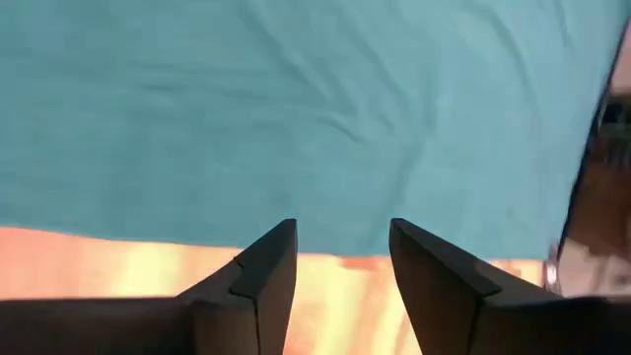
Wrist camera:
1. Any cloth in view? Answer yes or no.
yes
